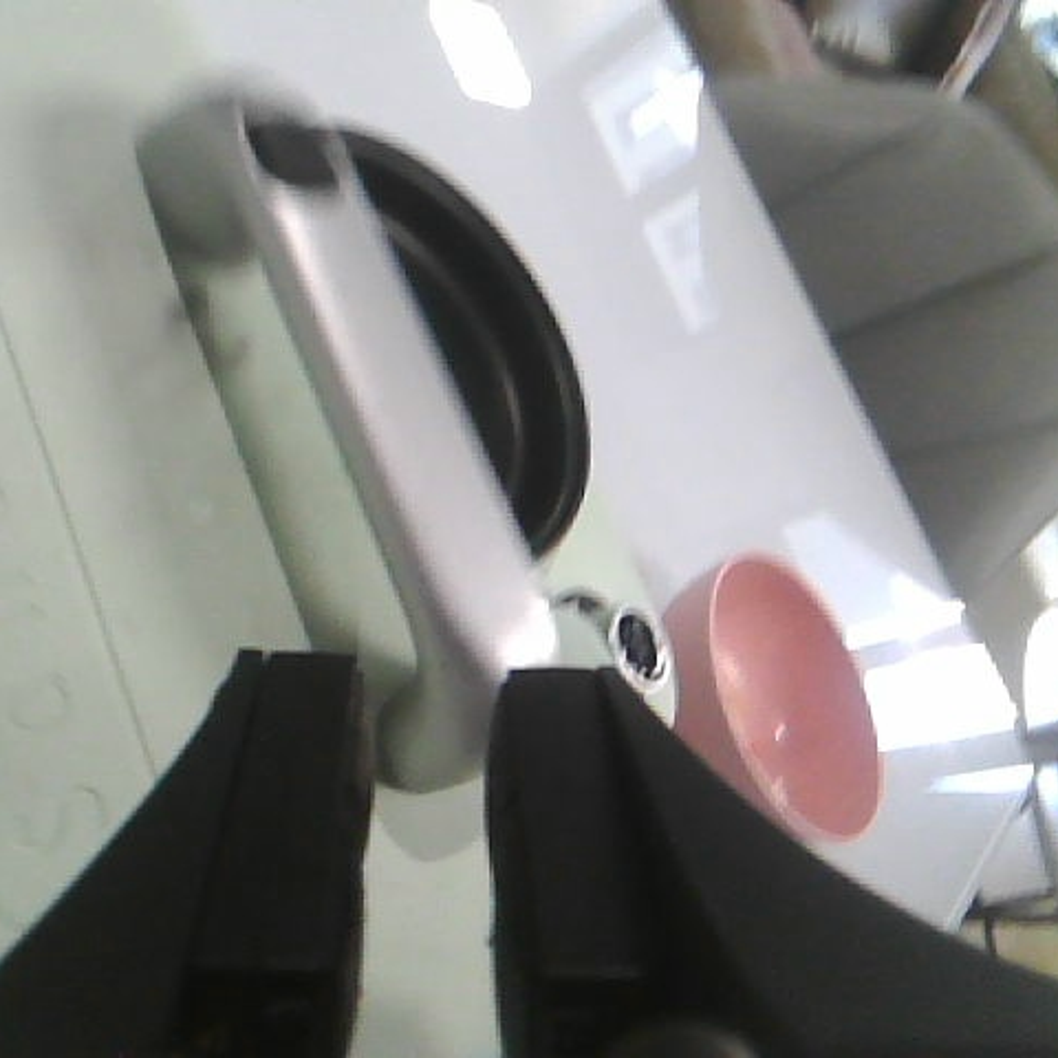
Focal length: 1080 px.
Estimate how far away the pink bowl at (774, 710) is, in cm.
47.9
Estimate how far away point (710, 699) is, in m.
0.429
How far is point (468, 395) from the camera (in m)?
0.388
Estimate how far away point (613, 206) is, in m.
0.669
